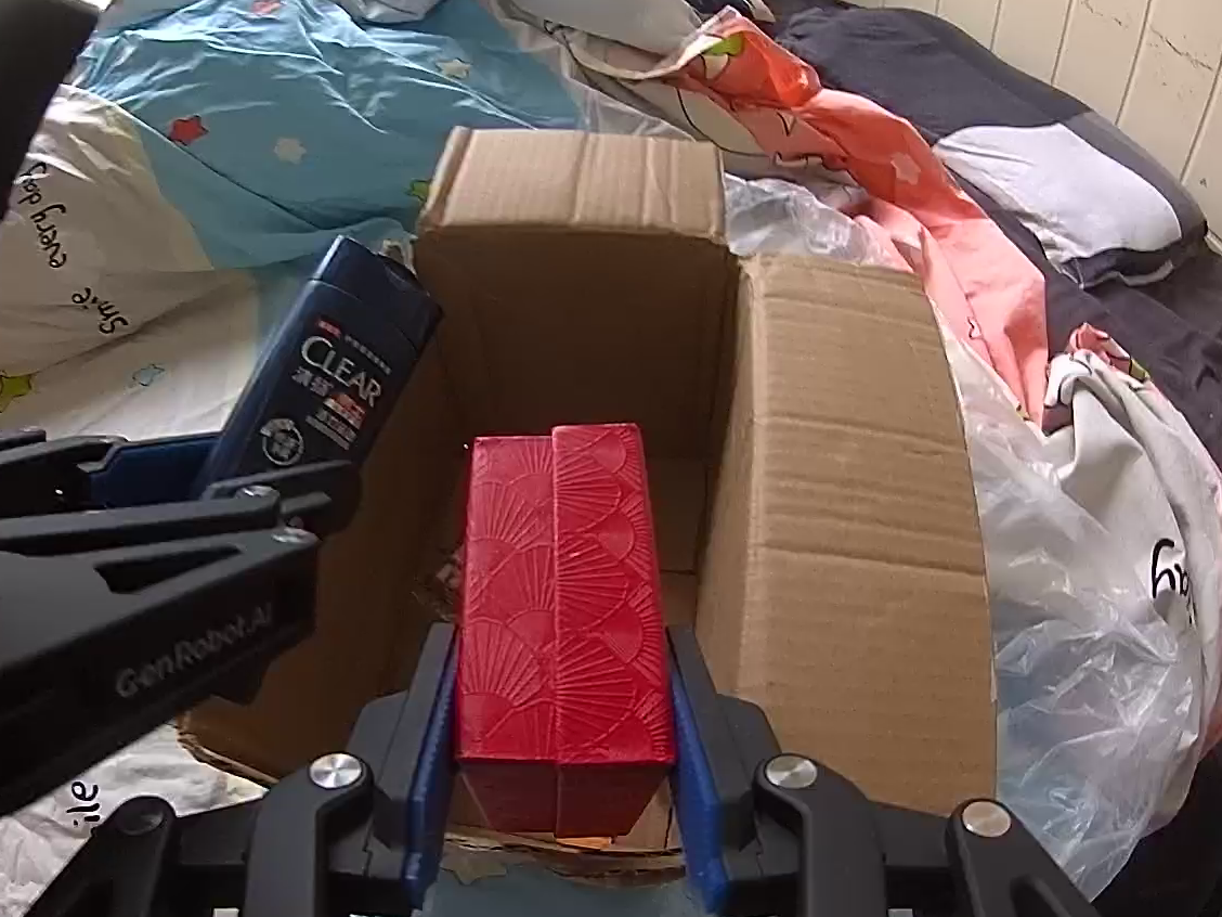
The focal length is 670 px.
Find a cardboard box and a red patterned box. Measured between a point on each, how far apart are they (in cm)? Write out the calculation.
Cardboard box: at (788, 394), depth ≈ 22.1 cm
Red patterned box: at (566, 746), depth ≈ 9.4 cm
Difference in the image plane ≈ 10.4 cm
Depth difference = 22.1 - 9.4 = 12.7 cm
Distance = √(difference in the image plane² + depth difference²) = √(10.4² + 12.7²) = 16.4 cm
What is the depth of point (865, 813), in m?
0.065
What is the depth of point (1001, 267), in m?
0.412
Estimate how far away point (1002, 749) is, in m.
0.230
